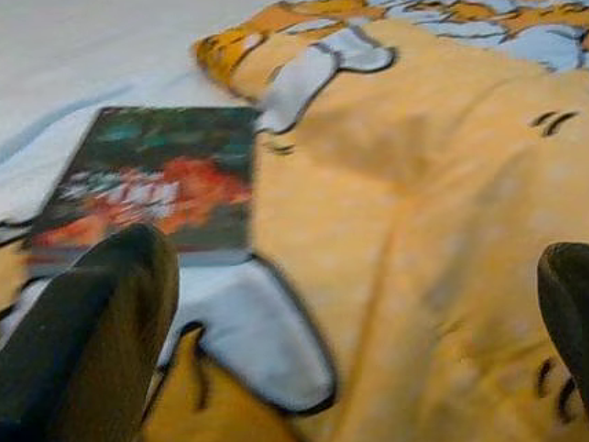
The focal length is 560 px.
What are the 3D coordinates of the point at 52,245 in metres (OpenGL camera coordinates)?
(-0.145, -0.015, -0.344)

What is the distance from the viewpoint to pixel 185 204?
1.233 ft

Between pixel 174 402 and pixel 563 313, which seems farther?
pixel 174 402

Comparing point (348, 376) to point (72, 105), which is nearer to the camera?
point (348, 376)

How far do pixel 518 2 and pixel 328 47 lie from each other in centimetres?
59.3

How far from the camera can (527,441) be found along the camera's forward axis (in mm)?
264

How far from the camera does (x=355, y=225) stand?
346 millimetres

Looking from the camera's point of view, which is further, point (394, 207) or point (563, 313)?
point (394, 207)

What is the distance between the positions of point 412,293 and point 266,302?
0.081m

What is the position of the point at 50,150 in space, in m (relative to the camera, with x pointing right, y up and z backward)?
(-0.215, 0.062, -0.501)

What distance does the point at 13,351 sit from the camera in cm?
6.5

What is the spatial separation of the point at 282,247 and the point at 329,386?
0.087 metres

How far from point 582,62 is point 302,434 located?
20.44 inches

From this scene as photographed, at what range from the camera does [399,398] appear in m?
0.285

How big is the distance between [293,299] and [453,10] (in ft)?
2.370

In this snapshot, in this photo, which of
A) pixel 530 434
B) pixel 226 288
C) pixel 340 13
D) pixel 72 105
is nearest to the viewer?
pixel 530 434

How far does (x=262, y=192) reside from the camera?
392mm

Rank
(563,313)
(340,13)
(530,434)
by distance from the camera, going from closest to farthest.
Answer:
(563,313) → (530,434) → (340,13)

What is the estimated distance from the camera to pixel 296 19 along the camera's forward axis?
0.852 meters

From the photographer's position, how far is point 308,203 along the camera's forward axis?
373 mm

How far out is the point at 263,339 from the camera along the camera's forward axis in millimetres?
310

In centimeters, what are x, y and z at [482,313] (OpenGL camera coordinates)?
(9.3, -4.6, -27.5)

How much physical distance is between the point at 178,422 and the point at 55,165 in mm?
261
